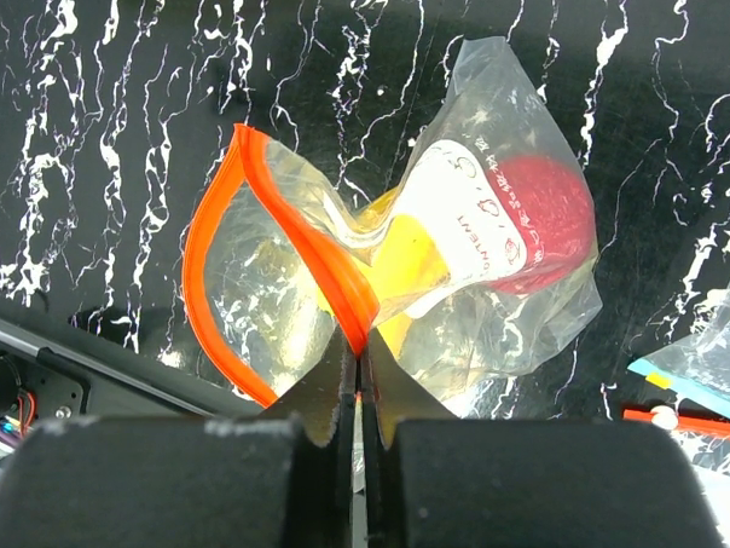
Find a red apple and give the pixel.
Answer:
[552, 214]

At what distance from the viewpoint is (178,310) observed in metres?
0.44

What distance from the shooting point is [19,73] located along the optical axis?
1.534 feet

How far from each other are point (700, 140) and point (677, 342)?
5.65 inches

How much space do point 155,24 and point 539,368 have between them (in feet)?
1.47

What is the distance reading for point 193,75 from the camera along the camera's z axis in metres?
0.42

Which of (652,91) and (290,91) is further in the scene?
(290,91)

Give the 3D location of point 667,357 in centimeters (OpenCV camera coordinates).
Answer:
(21.9, 6.0, 34.0)

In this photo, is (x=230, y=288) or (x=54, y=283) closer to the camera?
(x=230, y=288)

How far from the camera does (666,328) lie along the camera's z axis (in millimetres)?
341

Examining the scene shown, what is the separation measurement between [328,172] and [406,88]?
9.1cm

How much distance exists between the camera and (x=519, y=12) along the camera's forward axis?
0.35 metres

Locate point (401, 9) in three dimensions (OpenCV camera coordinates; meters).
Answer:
(0.029, -0.209, 0.371)

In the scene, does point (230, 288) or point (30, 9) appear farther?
point (30, 9)

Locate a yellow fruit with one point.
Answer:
[407,263]

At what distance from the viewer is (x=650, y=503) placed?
0.100 feet

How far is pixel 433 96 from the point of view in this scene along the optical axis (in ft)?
1.21

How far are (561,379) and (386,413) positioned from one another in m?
0.32

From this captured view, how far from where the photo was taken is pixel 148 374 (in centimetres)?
46.0
